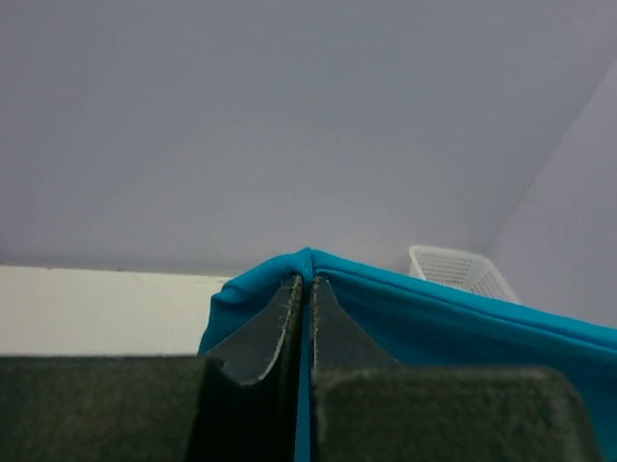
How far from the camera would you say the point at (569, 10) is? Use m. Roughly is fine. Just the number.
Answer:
0.80
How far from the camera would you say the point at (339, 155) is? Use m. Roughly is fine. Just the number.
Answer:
0.88
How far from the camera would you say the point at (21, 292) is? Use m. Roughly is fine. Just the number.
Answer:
0.81
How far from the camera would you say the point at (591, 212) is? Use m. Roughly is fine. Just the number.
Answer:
0.93
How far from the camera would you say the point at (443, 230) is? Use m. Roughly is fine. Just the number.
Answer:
1.10
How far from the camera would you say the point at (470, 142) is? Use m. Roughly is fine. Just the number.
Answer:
0.95
